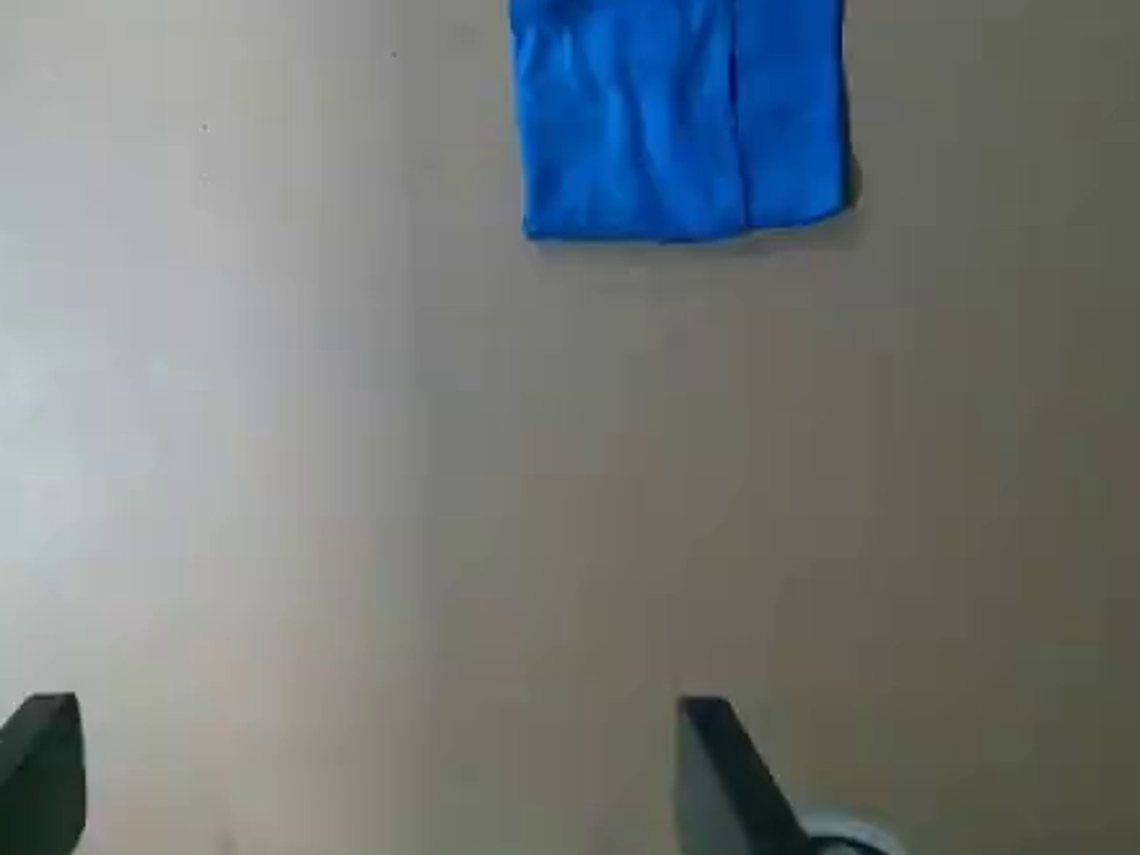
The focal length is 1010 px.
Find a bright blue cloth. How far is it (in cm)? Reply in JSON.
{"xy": [682, 102], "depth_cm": 53.1}
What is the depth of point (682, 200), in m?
0.538
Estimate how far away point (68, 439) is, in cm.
61.4
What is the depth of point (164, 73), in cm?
56.6
